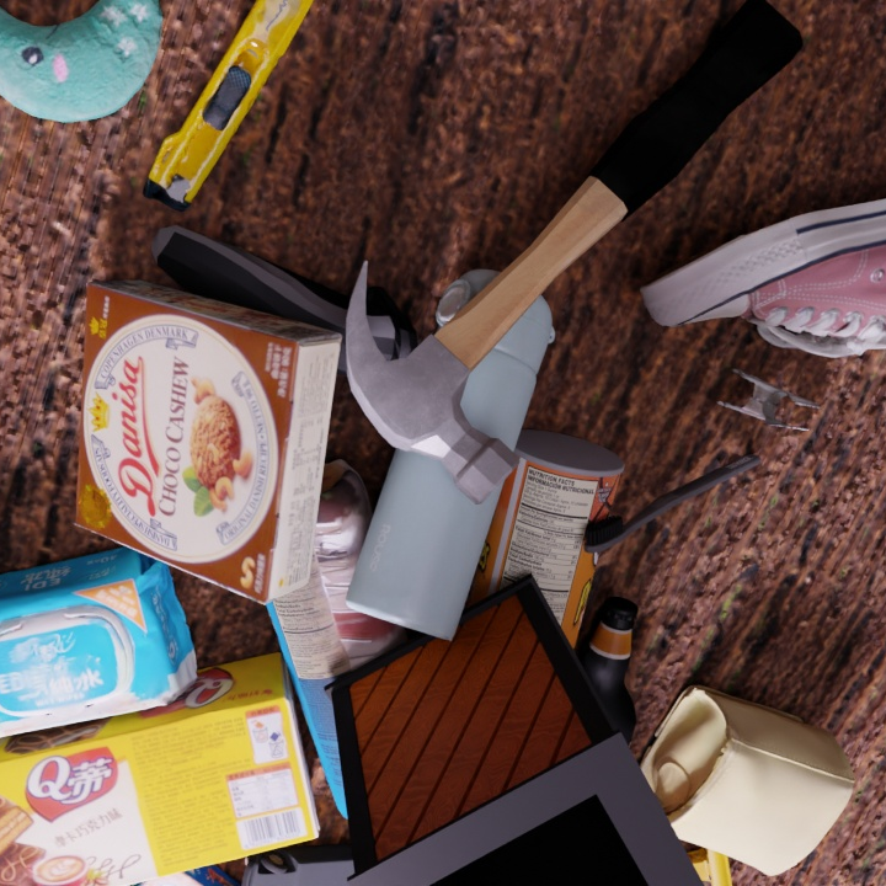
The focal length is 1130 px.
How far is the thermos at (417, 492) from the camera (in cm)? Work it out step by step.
Edges: (494, 272), (379, 619)
True size parallel to the image plane ≈ 20.9 cm
Size in pixels = √((494 - 379)² + (619 - 272)²) = 366 px
Depth = focal length × true size / size in pixels = 1130 × 20.9 / 366 = 64.5 cm
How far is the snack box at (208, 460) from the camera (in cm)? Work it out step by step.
Edges: (208, 299), (208, 581)
True size parallel to the image plane ≈ 15.4 cm
Size in pixels = 581 - 299 = 282 px
Depth = focal length × true size / size in pixels = 1130 × 15.4 / 282 = 61.7 cm
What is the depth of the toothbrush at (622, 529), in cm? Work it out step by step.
Edges: (584, 543), (757, 457)
True size parallel to the image plane ≈ 12.1 cm
Size in pixels = √((757 - 584)² + (543 - 457)²) = 193 px
Depth = focal length × true size / size in pixels = 1130 × 12.1 / 193 = 70.8 cm
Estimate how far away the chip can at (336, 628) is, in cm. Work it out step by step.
Edges: (333, 461), (345, 816)
True size parallel to the image plane ≈ 22.0 cm
Size in pixels = √((345 - 333)² + (816 - 461)²) = 355 px
Depth = focal length × true size / size in pixels = 1130 × 22.0 / 355 = 70.0 cm
